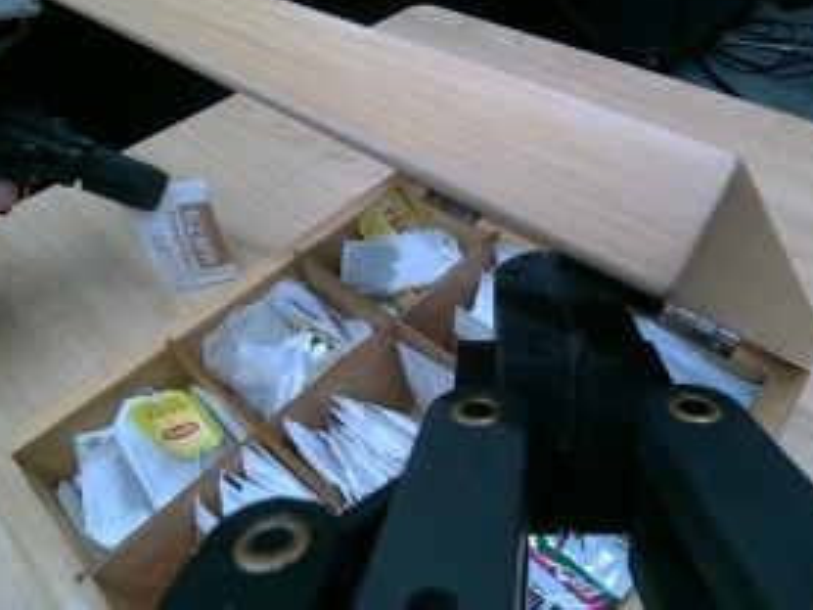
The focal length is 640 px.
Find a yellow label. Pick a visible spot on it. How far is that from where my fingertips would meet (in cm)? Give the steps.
Where the fingertips would meet: at (542, 295), depth ~ 11.2 cm
Yellow label: at (174, 420), depth ~ 25.9 cm
Forward = object depth - fingertip depth = 25.9 - 11.2 = 14.7 cm
Right of the fingertips ~ -13.9 cm
Down from the fingertips ~ 6.0 cm
Straight-line distance = sqrt(forward**2 + right**2 + down**2) = sqrt(14.7**2 + (-13.9)**2 + 6.0**2) = 21.1 cm
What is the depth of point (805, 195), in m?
0.428
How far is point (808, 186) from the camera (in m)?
0.435
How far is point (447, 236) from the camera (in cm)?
32.6
